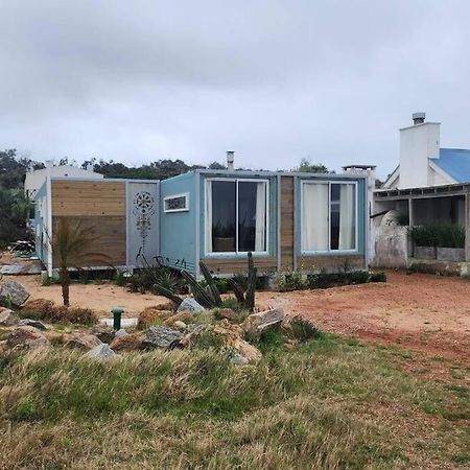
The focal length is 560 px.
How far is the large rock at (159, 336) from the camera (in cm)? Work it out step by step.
Edge pixels: (144, 334), (181, 338)
Real span ≈ 36.7 cm
Span in pixels = √((181 − 144)² + (338 − 334)²) = 37 px
Distance from the camera = focal length × real span / span in pixels = 560 × 36.7 / 37 = 555.5 cm
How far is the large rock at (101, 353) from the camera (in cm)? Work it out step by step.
Edge pixels: (85, 353), (119, 359)
Real span ≈ 28.2 cm
Span in pixels = √((119 − 85)² + (359 − 353)²) = 35 px
Distance from the camera = focal length × real span / span in pixels = 560 × 28.2 / 35 = 451.2 cm
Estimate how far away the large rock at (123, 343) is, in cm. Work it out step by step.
Edge pixels: (110, 346), (141, 339)
Real span ≈ 30.6 cm
Span in pixels = √((141 − 110)² + (346 − 339)²) = 32 px
Distance from the camera = focal length × real span / span in pixels = 560 × 30.6 / 32 = 535.5 cm
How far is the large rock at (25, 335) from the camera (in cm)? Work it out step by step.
Edge pixels: (6, 341), (48, 342)
Real span ≈ 38.3 cm
Span in pixels = √((48 − 6)² + (342 − 341)²) = 42 px
Distance from the camera = focal length × real span / span in pixels = 560 × 38.3 / 42 = 510.7 cm
